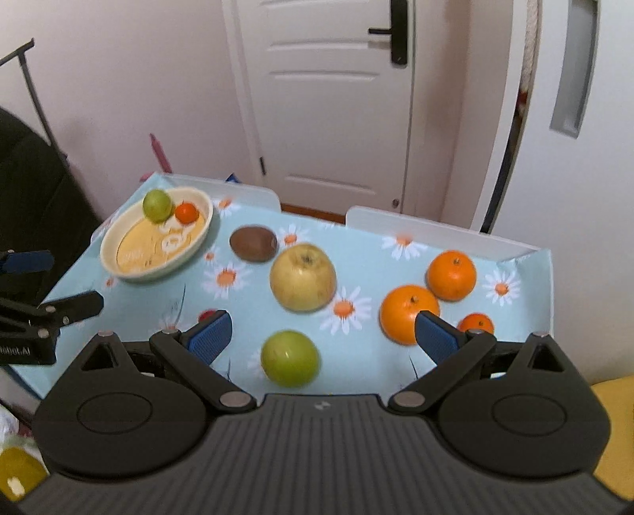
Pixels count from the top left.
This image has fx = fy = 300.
Using column numbers that increase to the right, is the column of the big green fruit at <157, 203> the smaller number compared with the apple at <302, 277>?
Yes
A cursor meant for the apple was placed on the big green fruit at <157, 203> by mistake. Which direction, as seen in this photo, corrects it: left or right?
Right
Suppose a radar at the camera lens pinged once. Would the echo off the big green fruit at <157, 203> arrive before the echo off the apple?
No
